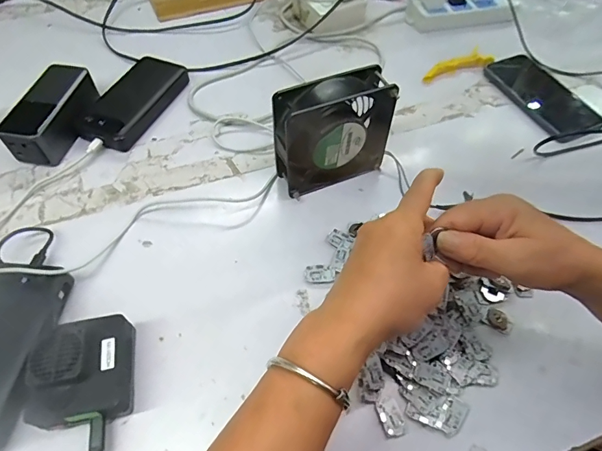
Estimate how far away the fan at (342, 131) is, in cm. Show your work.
Edge pixels: (274, 134), (398, 97)
Physical size ≈ 13.9 cm
Size in the image = sqrt((398 - 274)^2 + (134 - 97)^2) = 129 px
Focal length ≈ 410 px
Distance from the camera = focal length * physical size / size in the image = 410 * 13.9 / 129 = 44.2 cm
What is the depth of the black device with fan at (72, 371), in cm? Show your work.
Edge pixels: (66, 323), (66, 426)
Physical size ≈ 8.4 cm
Size in the image = 426 - 323 = 103 px
Distance from the camera = focal length * physical size / size in the image = 410 * 8.4 / 103 = 33.4 cm
